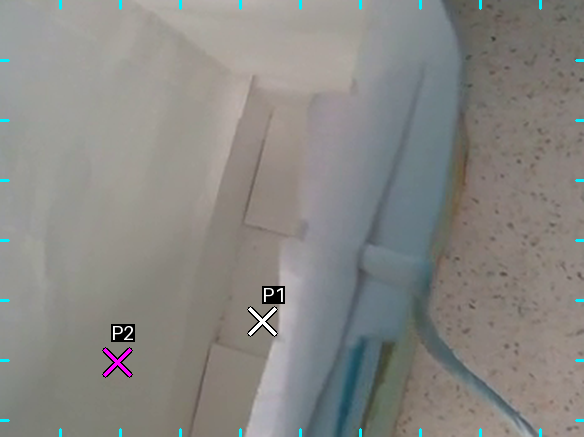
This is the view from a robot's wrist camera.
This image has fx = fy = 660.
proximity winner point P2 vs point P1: Point P2.
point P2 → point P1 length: 100 millimetres.
